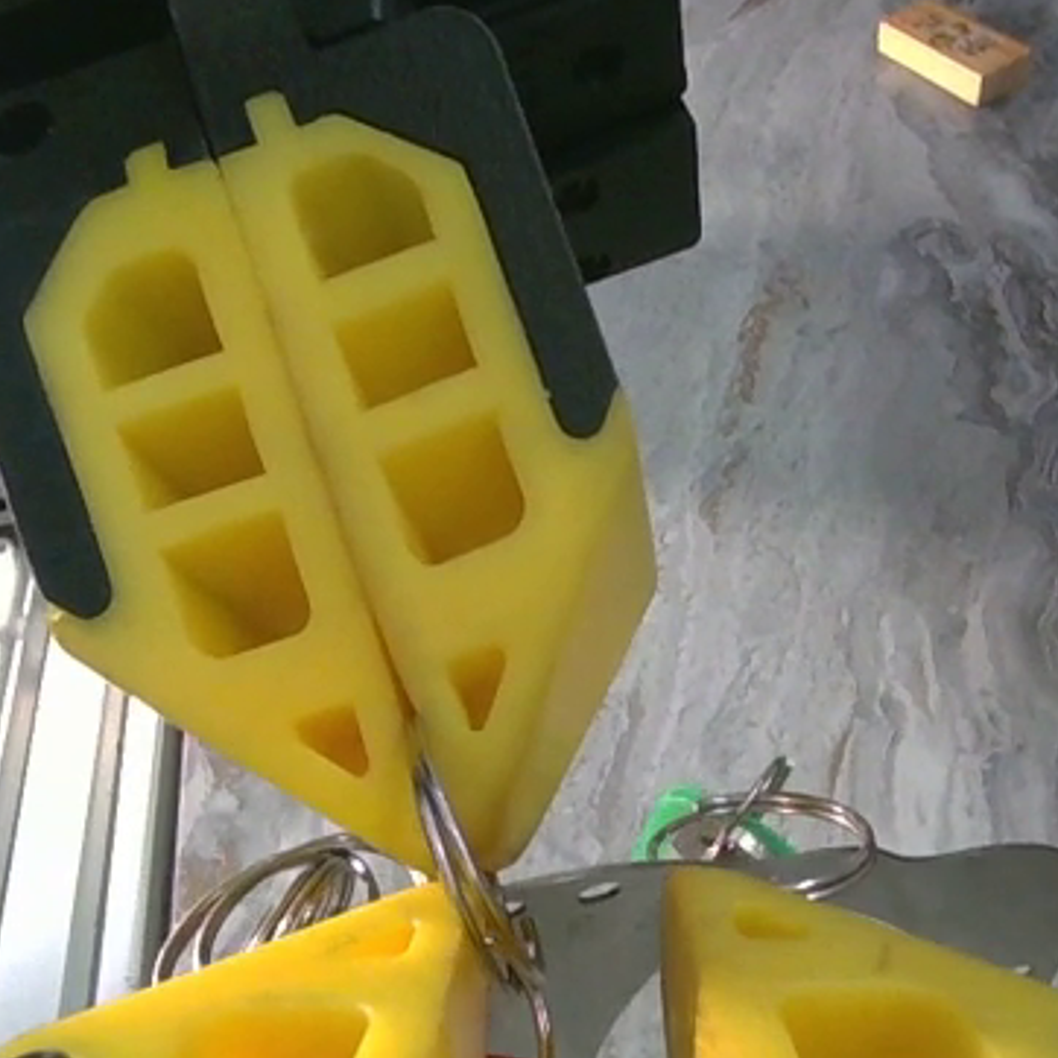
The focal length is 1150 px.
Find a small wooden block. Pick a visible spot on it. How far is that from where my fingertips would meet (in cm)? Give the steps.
Where the fingertips would meet: pixel (578, 930), depth ~ 9.3 cm
Small wooden block: pixel (933, 42), depth ~ 47.3 cm
Ahead = object depth - fingertip depth = 47.3 - 9.3 = 38.0 cm
Right of the fingertips ~ 15.2 cm
Down from the fingertips ~ -22.5 cm
Distance = sqrt(ahead**2 + right**2 + down**2) = sqrt(38.0**2 + 15.2**2 + (-22.5)**2) = 46.7 cm
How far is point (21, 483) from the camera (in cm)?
9.2
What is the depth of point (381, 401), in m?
0.096
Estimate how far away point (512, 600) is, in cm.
9.0
